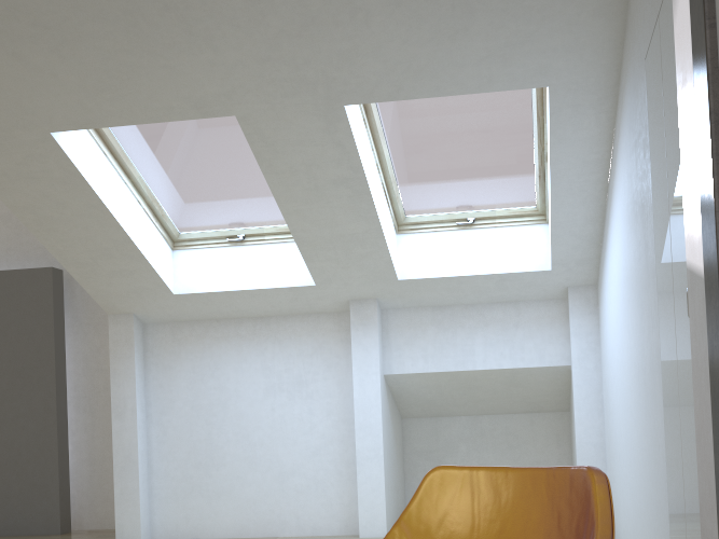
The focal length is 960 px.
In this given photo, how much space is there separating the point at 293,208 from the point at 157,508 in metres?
2.74

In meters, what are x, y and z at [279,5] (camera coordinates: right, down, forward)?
(-0.36, -1.19, 4.55)

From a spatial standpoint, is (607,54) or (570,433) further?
(570,433)

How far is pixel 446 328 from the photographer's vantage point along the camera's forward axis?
6.97 meters

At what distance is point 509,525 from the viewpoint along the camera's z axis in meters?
2.32

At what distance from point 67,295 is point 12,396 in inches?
38.8

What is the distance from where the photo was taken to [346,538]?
671 cm

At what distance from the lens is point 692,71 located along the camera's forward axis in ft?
6.43

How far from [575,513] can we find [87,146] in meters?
4.43

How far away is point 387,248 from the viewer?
20.8 feet

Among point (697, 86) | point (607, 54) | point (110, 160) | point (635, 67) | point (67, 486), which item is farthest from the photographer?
point (67, 486)

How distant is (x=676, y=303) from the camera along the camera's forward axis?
129 inches

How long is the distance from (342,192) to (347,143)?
0.46 meters

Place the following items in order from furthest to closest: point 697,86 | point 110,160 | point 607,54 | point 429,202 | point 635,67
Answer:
point 429,202, point 110,160, point 607,54, point 635,67, point 697,86

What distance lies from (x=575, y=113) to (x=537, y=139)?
0.77m

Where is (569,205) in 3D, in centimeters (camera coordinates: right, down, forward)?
(127, -38, 583)

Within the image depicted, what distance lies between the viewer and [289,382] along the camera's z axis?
23.4 ft

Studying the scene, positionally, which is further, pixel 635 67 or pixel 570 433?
pixel 570 433

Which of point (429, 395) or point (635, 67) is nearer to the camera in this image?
point (635, 67)

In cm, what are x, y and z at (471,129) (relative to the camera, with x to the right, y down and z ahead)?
(68, -83, 587)

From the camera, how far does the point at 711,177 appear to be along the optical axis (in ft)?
5.50

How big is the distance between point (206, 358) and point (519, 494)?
17.0ft

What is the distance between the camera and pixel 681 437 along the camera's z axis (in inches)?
128
